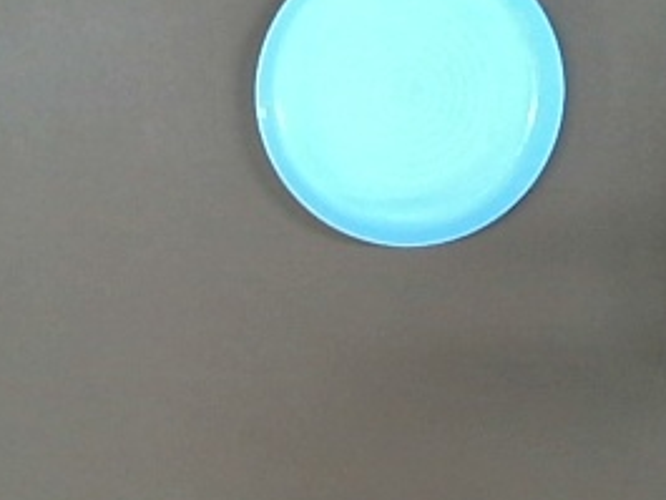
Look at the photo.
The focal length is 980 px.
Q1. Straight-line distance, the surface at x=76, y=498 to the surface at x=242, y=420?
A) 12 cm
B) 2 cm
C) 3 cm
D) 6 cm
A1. A

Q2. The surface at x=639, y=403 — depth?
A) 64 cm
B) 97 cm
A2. A

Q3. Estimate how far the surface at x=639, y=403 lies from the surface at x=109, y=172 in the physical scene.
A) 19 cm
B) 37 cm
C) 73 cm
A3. B

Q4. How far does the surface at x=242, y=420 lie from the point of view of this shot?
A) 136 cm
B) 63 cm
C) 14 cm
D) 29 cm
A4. B

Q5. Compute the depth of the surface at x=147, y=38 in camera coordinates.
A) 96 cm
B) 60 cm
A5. B

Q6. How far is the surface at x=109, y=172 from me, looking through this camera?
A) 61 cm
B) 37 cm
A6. A

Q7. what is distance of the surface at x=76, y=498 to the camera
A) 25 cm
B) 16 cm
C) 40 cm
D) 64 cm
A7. D

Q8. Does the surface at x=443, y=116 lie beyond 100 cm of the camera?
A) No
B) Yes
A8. A

